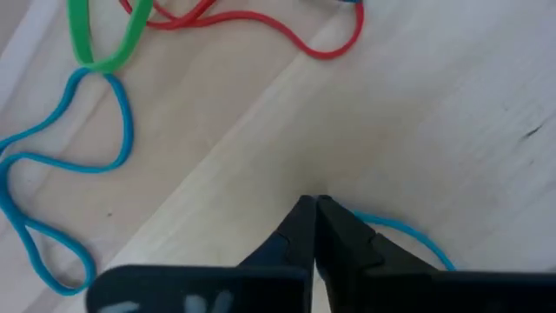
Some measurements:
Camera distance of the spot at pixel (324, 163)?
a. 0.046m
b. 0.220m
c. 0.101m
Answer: c. 0.101m
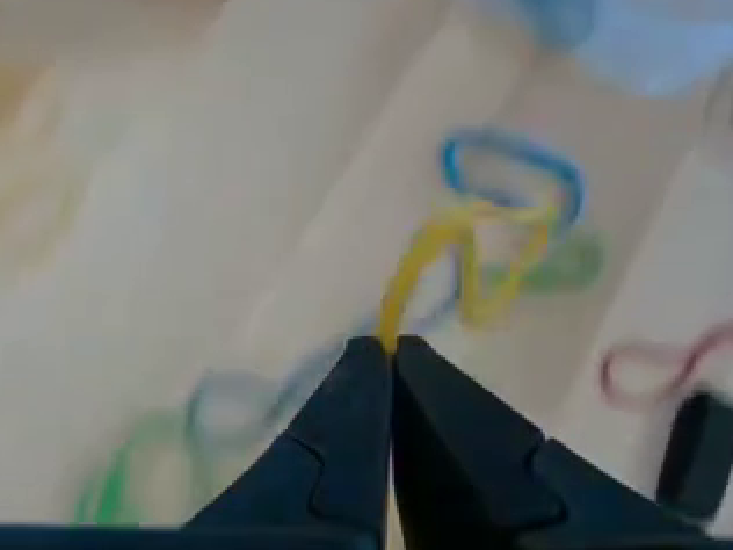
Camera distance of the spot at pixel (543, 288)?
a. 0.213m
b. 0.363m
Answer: b. 0.363m
